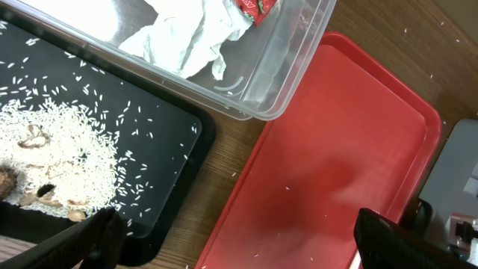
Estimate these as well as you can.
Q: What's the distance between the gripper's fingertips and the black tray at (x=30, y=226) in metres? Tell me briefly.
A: About 0.274m from the black tray.
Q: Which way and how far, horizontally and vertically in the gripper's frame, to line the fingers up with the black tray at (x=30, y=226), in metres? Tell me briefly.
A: Move the gripper 0.217m to the left and 0.124m down.
